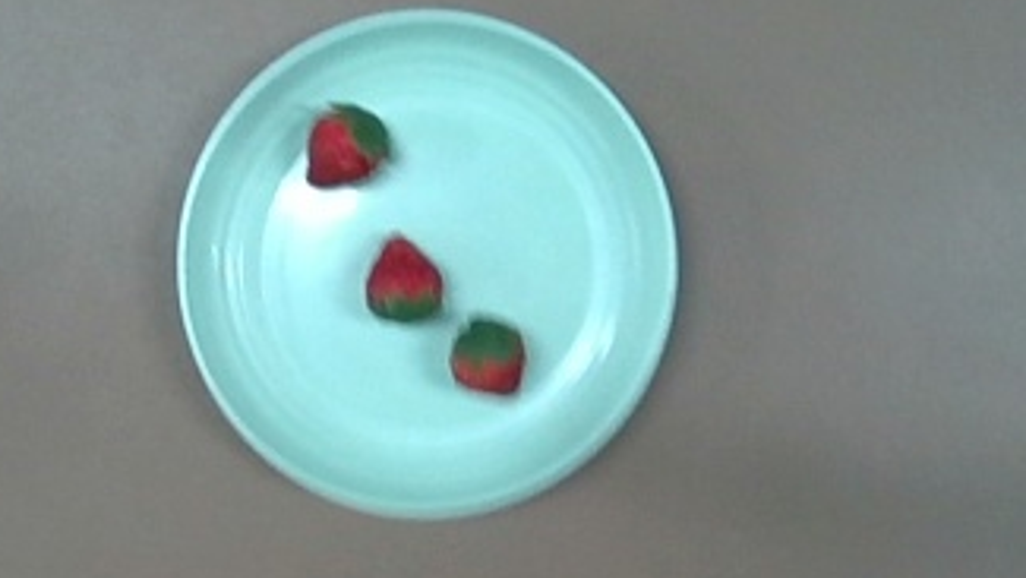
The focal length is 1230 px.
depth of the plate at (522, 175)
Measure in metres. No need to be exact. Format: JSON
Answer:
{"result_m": 0.50}
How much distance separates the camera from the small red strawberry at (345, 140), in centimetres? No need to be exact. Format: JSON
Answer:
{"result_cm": 48}
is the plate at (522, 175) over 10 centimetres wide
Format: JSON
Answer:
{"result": true}
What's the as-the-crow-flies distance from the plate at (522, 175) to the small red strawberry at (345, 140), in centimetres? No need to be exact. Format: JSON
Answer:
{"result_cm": 7}
